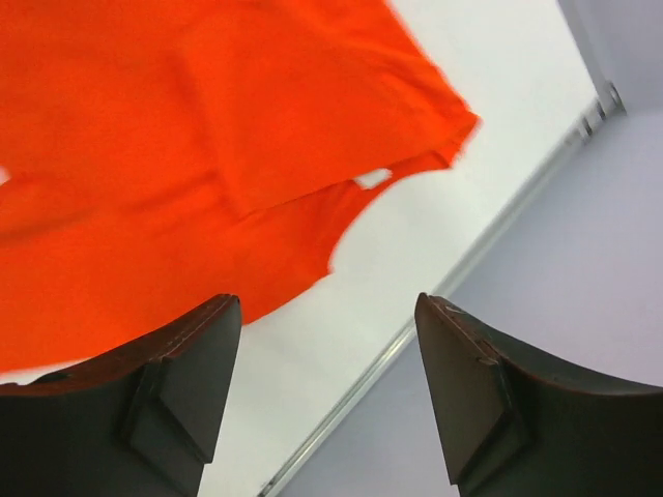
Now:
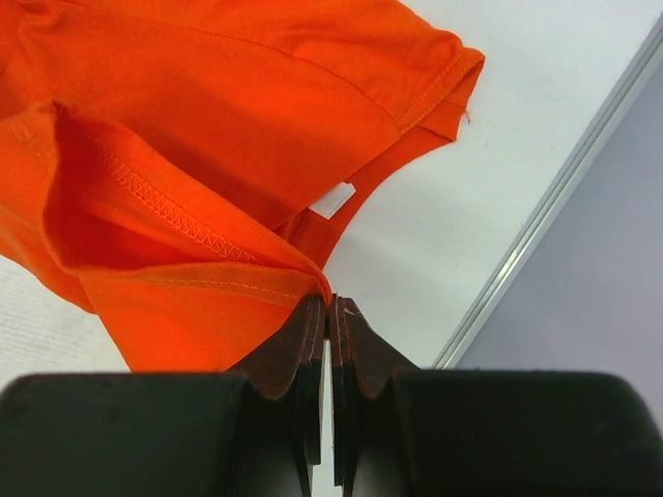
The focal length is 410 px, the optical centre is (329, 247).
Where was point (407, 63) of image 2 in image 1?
[437, 108]
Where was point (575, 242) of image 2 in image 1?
[503, 264]
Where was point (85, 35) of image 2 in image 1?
[266, 15]
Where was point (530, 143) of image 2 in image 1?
[490, 186]
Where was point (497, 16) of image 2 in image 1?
[487, 102]
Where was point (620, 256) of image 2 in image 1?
[532, 272]
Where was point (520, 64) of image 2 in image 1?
[493, 135]
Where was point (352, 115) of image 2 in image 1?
[400, 127]
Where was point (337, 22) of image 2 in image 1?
[406, 68]
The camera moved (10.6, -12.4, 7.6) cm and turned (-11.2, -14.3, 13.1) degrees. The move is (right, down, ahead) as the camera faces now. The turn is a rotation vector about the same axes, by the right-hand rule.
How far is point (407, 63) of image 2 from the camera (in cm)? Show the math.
Same point in image 1: (437, 108)
Lens distortion: small
Corrected for the turn = (437, 108) rotated by (11.2, 14.3, -13.1) degrees = (521, -49)
Shift in x = 521 - 407 = 114 px
Pixels from centre = 521 - 329 = 192 px
Depth = (focal length · move right - pixels from centre · move ahead) / shift = (410 · 10.6 - 192 · 7.6) / 114 = (4346 - 1459.2) / 114 = 2886.8 / 114 = 25.3 cm
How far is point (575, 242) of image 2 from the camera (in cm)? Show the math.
Same point in image 1: (503, 264)
Lens distortion: small
Corrected for the turn = (503, 264) rotated by (11.2, 14.3, -13.1) degrees = (636, 119)
Shift in y = 119 - 242 = -123 px
Pixels from centre = 119 - 247 = -128 px
Depth = (focal length · move down - pixels from centre · move ahead) / shift = (410 · (-12.4) - (-128) · 7.6) / (-123) = (-5084 - (-972.8)) / (-123) = -4111.2 / (-123) = 33.4 cm
